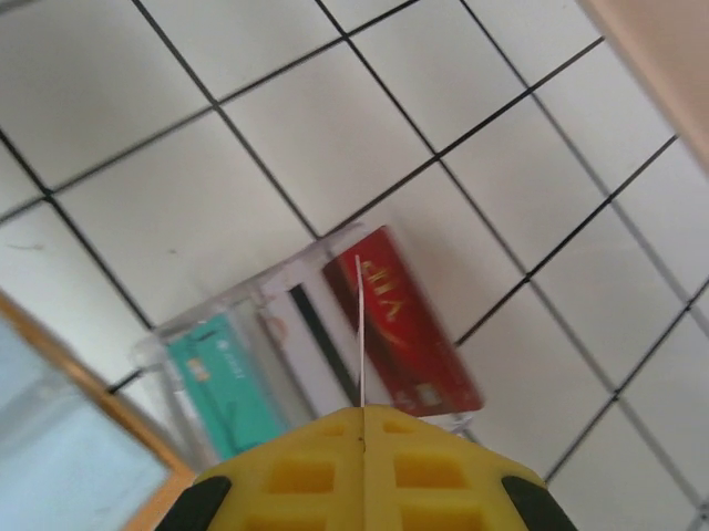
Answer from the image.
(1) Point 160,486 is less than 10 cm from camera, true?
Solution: no
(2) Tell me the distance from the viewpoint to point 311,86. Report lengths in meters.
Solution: 0.271 m
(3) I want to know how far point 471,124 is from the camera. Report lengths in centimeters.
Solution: 29.9 cm
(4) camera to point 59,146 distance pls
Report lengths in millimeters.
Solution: 225 mm
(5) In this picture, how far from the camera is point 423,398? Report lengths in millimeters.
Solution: 199 mm
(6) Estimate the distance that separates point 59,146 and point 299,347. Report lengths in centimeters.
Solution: 16.5 cm
